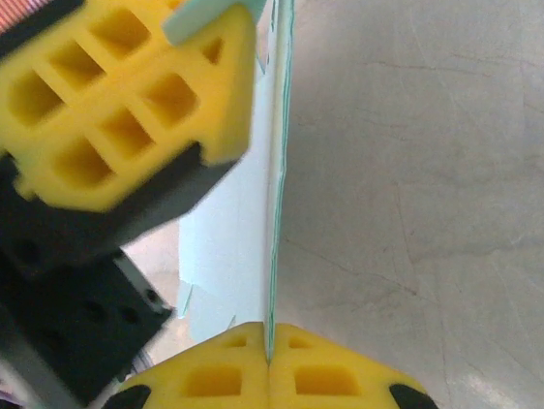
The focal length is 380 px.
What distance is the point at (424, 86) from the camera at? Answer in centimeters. 19.2 cm
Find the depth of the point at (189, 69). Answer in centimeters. 8.2 cm
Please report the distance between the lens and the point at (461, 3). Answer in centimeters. 17.6 cm
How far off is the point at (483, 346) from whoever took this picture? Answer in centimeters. 17.6 cm
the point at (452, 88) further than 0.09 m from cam yes
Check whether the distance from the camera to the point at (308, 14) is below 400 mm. yes
